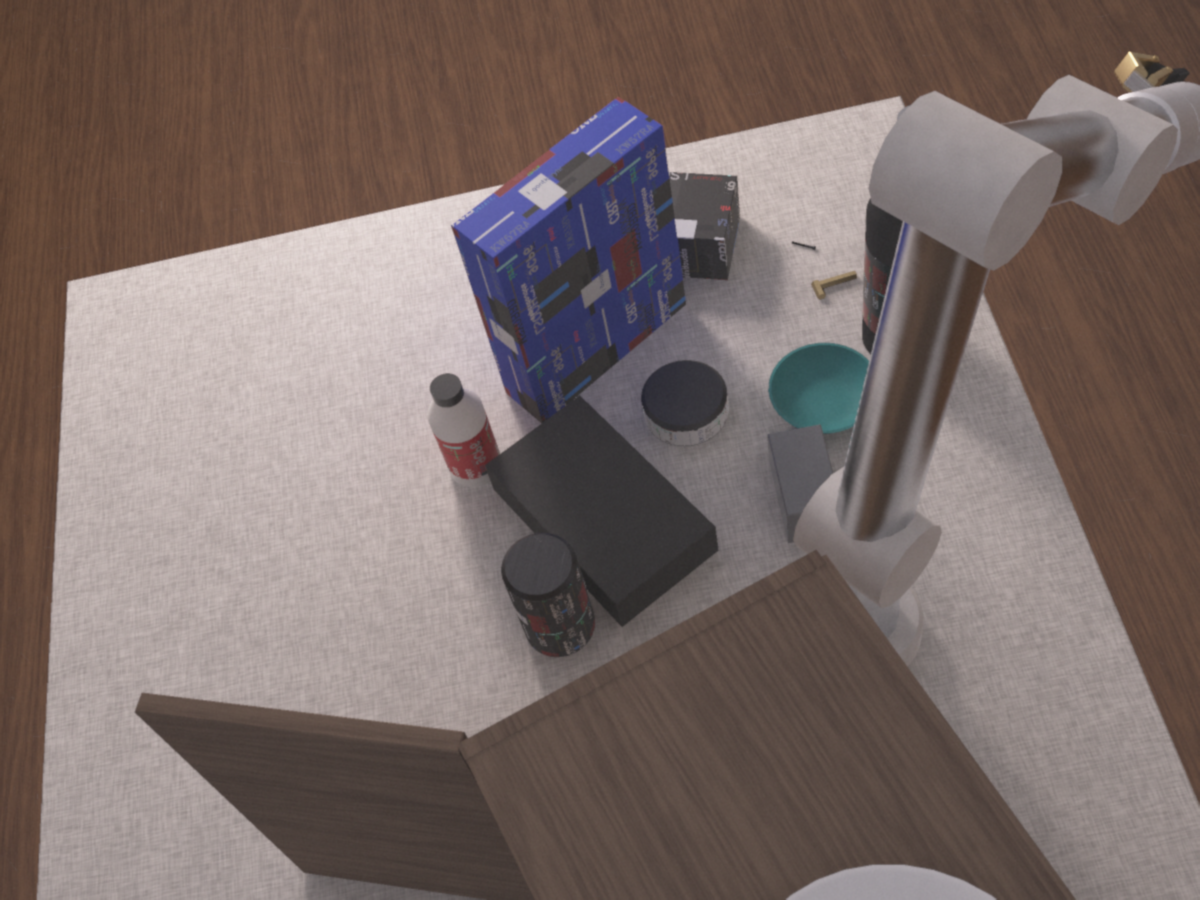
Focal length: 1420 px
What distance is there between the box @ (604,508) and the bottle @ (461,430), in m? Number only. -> 0.15
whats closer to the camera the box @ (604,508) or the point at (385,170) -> box @ (604,508)
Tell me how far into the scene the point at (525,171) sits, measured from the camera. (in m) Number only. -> 1.27
